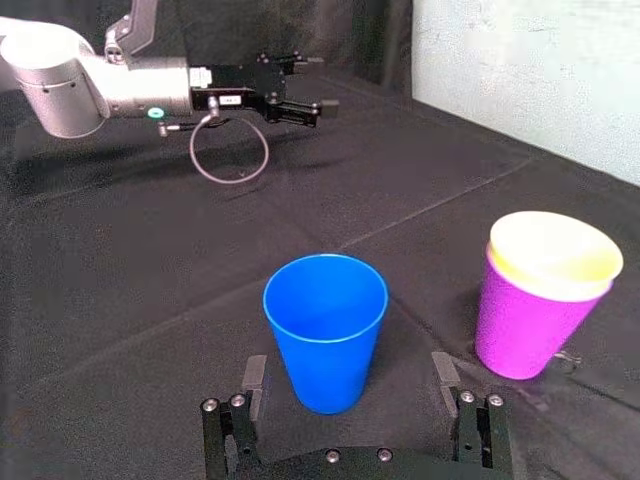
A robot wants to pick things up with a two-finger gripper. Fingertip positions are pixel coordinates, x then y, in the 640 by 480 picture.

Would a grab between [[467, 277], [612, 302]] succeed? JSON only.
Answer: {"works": true}

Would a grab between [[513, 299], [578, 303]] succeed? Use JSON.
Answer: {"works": false, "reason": "too_narrow"}

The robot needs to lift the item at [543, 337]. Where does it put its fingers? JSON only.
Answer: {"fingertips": [[464, 260], [618, 318]]}

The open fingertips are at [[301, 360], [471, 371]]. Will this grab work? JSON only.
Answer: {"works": false, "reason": "finger_hits_object"}

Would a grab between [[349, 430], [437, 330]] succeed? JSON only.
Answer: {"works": false, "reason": "slips"}

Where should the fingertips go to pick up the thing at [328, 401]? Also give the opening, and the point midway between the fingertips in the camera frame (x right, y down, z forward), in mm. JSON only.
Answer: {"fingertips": [[249, 333], [403, 327]], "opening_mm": 85, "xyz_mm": [1, 47, 220]}

